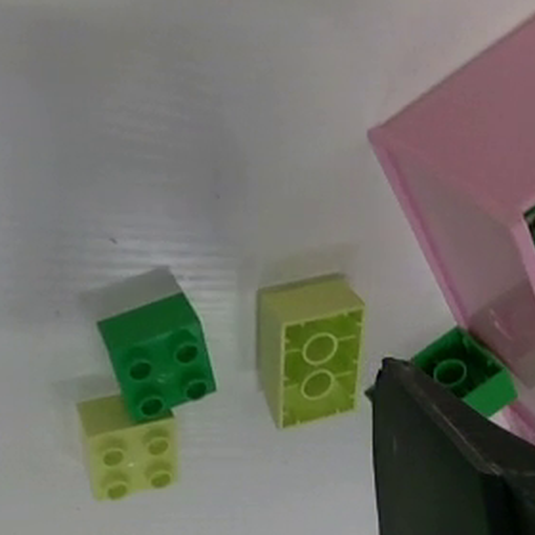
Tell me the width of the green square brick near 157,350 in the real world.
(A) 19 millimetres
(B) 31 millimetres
(B)
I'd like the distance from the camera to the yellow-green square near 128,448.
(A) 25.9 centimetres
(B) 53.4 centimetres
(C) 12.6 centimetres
(A)
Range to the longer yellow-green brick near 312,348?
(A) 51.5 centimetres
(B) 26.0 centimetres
(B)
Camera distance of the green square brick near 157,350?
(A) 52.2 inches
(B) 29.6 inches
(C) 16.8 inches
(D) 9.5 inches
(D)
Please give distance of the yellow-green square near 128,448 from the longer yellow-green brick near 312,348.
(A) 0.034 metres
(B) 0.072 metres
(B)
